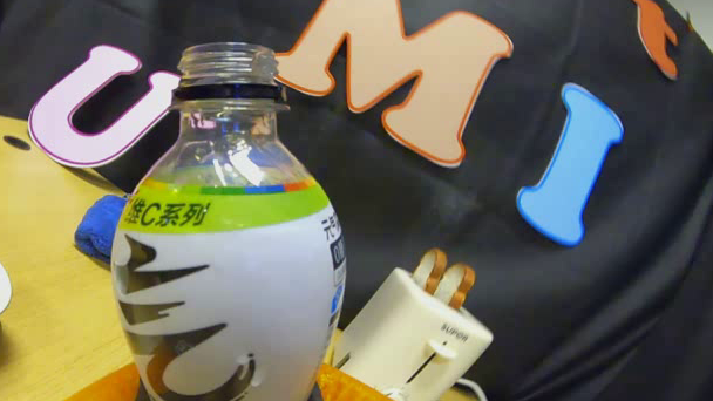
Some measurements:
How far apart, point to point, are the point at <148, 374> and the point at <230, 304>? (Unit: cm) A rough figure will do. 4
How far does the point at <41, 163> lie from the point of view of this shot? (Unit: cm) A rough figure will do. 48
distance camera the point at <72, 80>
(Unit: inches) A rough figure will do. 23
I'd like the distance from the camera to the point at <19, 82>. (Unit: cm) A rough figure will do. 57
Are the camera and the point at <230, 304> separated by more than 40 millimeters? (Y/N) Y
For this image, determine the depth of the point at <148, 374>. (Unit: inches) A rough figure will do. 3
